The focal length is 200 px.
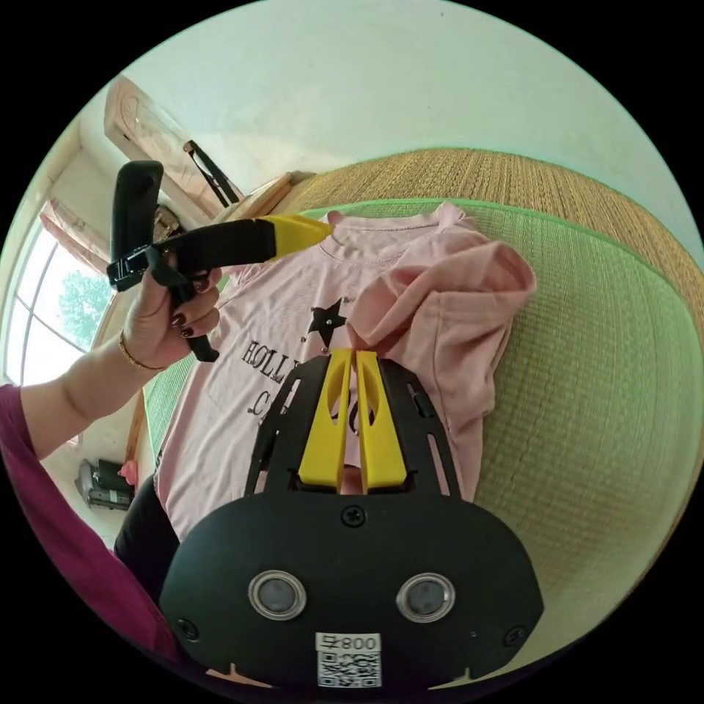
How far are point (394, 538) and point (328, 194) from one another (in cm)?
66.1

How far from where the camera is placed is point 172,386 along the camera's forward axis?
439mm

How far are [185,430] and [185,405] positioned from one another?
0.054 m

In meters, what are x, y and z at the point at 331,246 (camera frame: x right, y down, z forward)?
(-0.040, -0.199, 0.333)

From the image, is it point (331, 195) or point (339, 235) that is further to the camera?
point (331, 195)

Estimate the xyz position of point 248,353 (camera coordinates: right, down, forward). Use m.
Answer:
(-0.179, -0.008, 0.321)

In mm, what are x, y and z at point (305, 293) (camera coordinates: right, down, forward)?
(-78, -102, 312)

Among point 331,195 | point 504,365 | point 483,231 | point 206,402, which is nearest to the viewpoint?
point 504,365

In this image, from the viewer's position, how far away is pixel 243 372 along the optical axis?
30.8 centimetres

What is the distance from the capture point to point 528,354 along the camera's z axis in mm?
147

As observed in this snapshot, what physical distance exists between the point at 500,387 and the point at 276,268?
0.430m

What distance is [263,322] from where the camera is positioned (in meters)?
0.334

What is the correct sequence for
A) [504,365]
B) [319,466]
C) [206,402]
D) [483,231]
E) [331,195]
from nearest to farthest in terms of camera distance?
1. [319,466]
2. [504,365]
3. [483,231]
4. [206,402]
5. [331,195]

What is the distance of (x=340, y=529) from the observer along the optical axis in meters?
0.042

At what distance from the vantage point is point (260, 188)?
741 mm

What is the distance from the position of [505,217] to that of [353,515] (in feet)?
1.222

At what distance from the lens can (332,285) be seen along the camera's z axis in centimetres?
29.2

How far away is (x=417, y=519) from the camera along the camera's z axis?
43mm

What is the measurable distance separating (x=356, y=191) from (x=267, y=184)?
0.657m

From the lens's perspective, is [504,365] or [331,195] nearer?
[504,365]

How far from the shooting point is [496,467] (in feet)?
0.422

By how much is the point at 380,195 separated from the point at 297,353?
37.2 cm

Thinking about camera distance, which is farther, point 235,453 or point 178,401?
point 178,401
